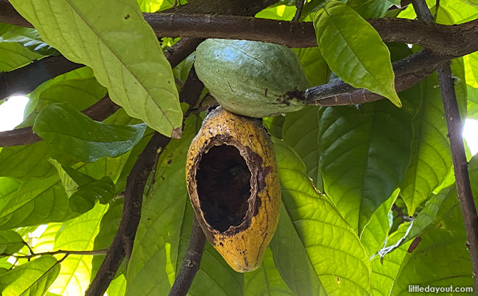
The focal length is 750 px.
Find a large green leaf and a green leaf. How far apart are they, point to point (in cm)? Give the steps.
Large green leaf: at (363, 155), depth ≈ 89.0 cm
Green leaf: at (427, 148), depth ≈ 93.6 cm
Gap in the image plane ≈ 8.8 cm
Depth gap = 93.6 − 89.0 = 4.6 cm
Distance = √(gap in the image plane² + depth gap²) = √(8.8² + 4.6²) = 9.9 cm
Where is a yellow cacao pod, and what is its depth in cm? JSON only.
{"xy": [235, 187], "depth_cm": 77.5}
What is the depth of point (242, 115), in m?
0.74
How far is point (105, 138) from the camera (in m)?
0.79
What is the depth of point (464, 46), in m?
0.69
